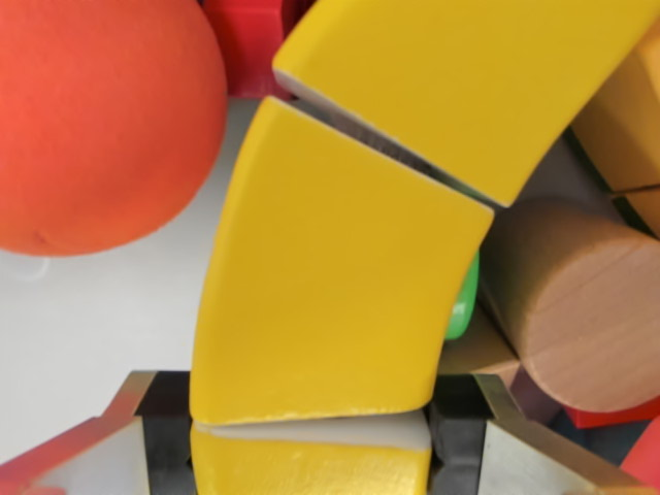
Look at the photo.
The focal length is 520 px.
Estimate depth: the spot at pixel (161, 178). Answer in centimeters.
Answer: 8.7 centimeters
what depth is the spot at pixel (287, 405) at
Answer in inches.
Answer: 3.4 inches
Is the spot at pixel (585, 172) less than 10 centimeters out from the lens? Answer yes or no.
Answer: no
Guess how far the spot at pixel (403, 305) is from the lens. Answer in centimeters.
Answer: 8.3 centimeters
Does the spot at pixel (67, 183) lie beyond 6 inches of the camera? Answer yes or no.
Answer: no
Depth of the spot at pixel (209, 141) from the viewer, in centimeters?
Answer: 9.4 centimeters
